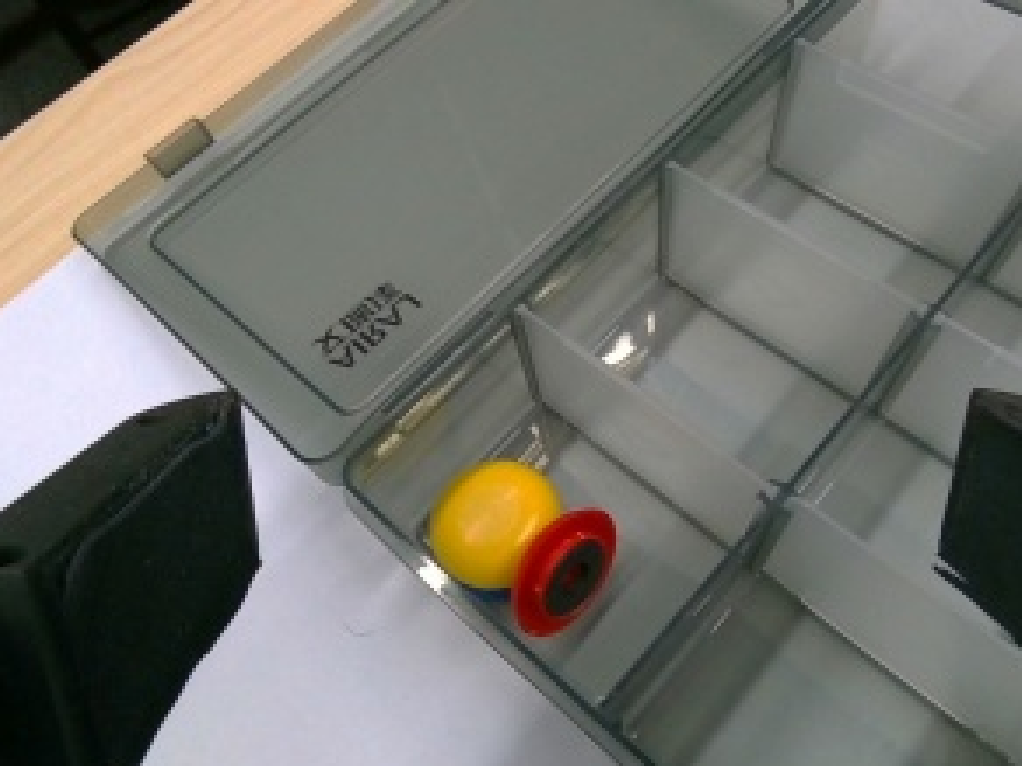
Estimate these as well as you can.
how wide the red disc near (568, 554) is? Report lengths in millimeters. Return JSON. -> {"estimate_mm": 26}
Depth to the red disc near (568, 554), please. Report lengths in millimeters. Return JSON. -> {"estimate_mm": 149}
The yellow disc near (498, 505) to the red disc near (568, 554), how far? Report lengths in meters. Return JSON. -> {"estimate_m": 0.021}
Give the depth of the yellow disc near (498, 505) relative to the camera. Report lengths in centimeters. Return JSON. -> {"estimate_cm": 16.1}
